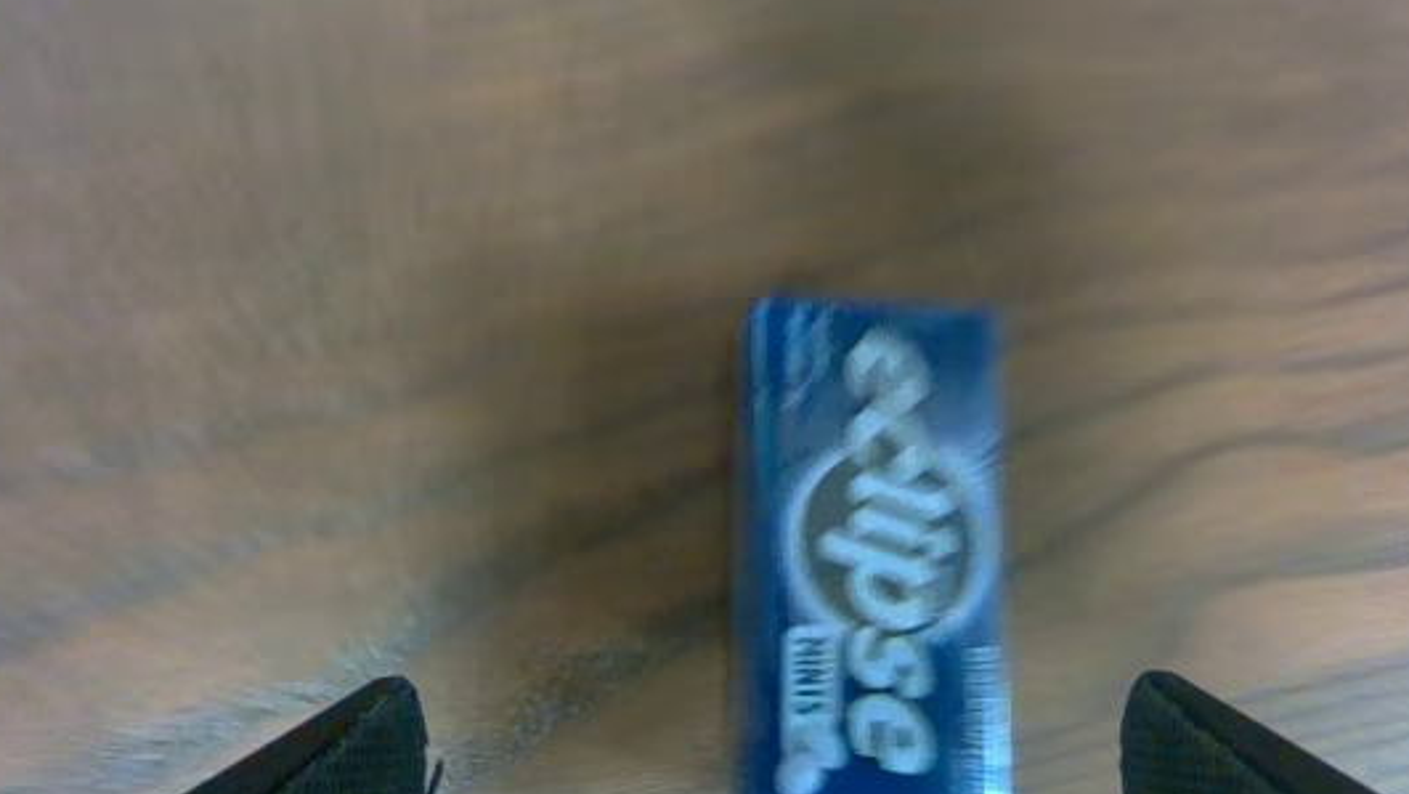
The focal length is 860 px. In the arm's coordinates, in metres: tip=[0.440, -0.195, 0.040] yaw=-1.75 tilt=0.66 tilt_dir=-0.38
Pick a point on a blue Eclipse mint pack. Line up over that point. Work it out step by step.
Blue Eclipse mint pack: at (871, 675)
Going straight down, the gripper lands at: (728, 717)
Error right in the image ≈ 0.019 m
Error up in the image ≈ 0.006 m
Image right, in the arm's axes = (cos(yaw), sin(yaw)) = (cos(-1.75), sin(-1.75)) = (-0.178, -0.984)
Image up, in the arm's axes = (-sin(yaw), cos(yaw)) = (0.984, -0.178)
Move = error right × image right + error up × image up = 0.019 × (-0.178, -0.984) + 0.006 × (0.984, -0.178) = (0.003, -0.020) m
Target = tip + move = (0.440, -0.195) + (0.003, -0.020) = (0.443, -0.215) m
Distance to move = √(0.003² + (-0.020)²) = 0.02022 m
Already lined up (within 0.02 m)? 0.02022 ≥ 0.02, so no
